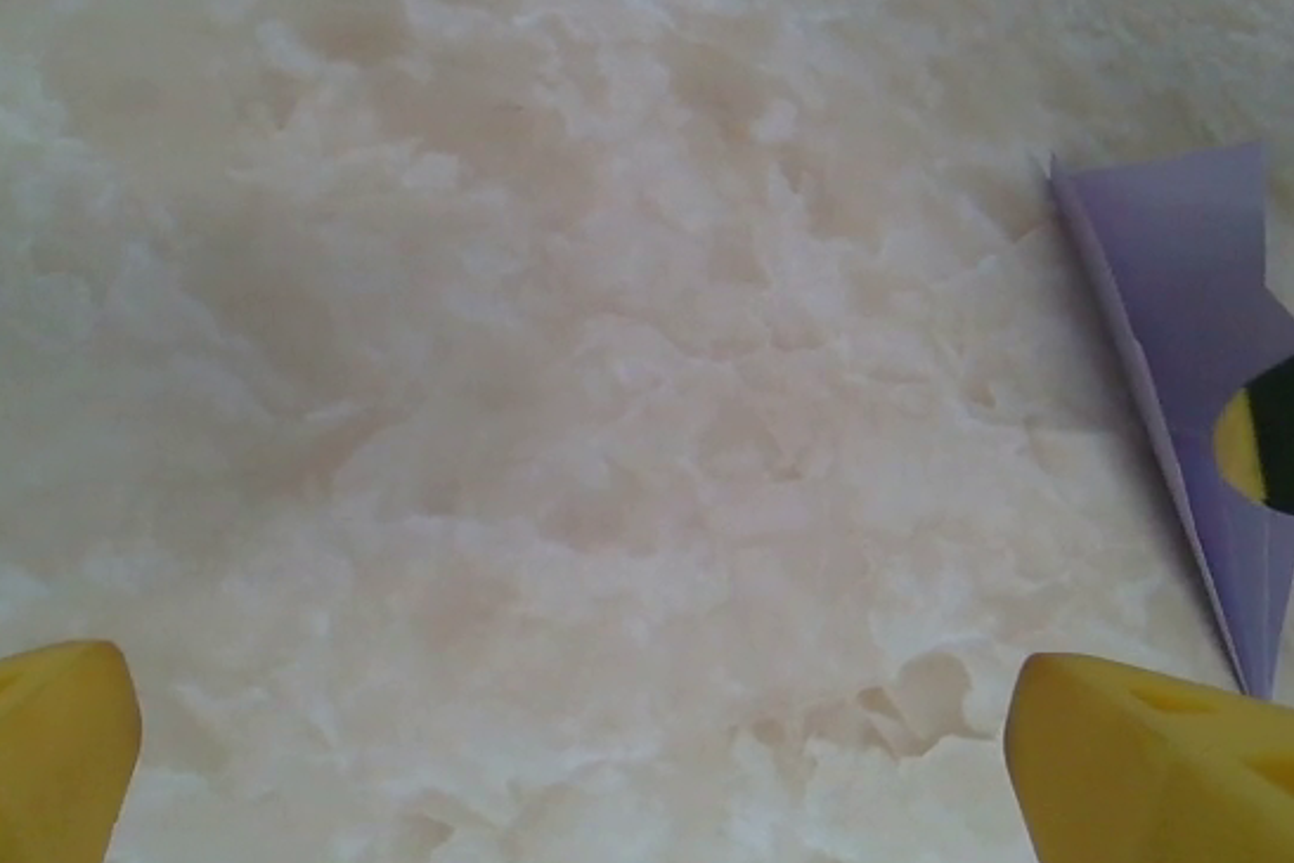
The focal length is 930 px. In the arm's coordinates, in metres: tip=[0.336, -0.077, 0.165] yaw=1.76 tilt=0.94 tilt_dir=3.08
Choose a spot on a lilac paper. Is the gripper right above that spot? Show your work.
Lilac paper: pixel (1165, 232)
Spot straight below the gripper: (365, 757)
Error right in the image: about 0.299 m
Error up in the image: about 0.200 m
Image right, in the arm's axes = (cos(yaw), sin(yaw)) = (cos(1.76), sin(1.76)) = (-0.188, 0.982)
Image up, in the arm's axes = (-sin(yaw), cos(yaw)) = (-0.982, -0.188)
Move = error right * image right + error up * image up = 0.299 * (-0.188, 0.982) + 0.200 * (-0.982, -0.188) = (-0.253, 0.256) m
New position = tip + move = (0.336, -0.077) + (-0.253, 0.256) = (0.083, 0.179) m
Distance to move = sqrt((-0.253)^2 + 0.256^2) = 0.360 m
Lined up (within 0.02 m)? 0.360 >= 0.02, so no
